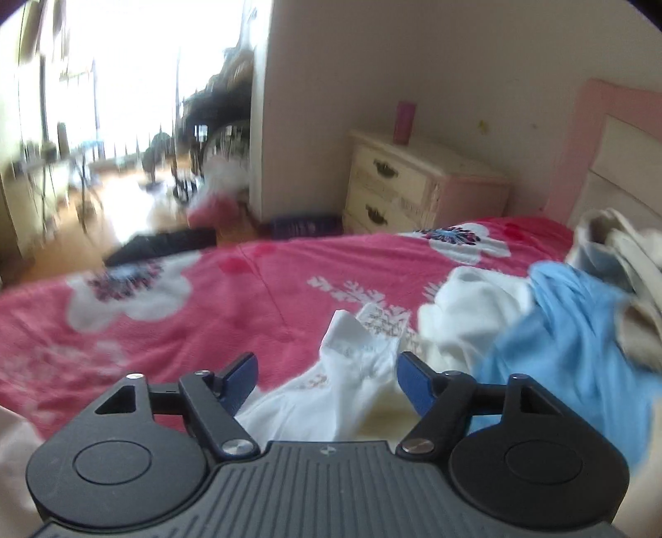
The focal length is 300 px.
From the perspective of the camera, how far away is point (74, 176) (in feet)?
5.976

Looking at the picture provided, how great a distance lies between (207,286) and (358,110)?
1102 millimetres

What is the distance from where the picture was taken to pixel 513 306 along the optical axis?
21.3 cm

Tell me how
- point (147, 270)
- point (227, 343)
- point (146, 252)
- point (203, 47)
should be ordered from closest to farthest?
point (227, 343) < point (147, 270) < point (146, 252) < point (203, 47)

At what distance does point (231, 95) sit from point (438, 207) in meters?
1.207

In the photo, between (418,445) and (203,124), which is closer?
(418,445)

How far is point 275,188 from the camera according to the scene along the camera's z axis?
131.3 centimetres

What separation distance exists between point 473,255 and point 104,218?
1.958m

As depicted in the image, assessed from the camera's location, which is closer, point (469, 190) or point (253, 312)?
point (253, 312)

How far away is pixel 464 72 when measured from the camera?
980mm

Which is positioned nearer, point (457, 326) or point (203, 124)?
point (457, 326)

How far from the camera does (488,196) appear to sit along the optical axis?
35.08 inches

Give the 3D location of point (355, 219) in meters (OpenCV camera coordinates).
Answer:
(0.113, -0.276, 1.285)

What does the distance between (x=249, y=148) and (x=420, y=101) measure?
0.829 metres

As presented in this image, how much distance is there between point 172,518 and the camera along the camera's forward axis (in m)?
0.035

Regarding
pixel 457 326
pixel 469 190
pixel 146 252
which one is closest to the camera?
pixel 457 326

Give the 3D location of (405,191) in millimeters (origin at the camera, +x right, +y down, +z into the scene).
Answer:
(243, -297, 936)

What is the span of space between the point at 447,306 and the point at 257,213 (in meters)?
1.288

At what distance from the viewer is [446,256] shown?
0.514 metres

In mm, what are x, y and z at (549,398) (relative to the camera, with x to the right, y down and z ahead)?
(62, 32, 67)

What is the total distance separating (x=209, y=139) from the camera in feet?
4.833

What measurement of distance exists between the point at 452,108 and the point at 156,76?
2401 mm

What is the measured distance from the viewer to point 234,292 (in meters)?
0.393
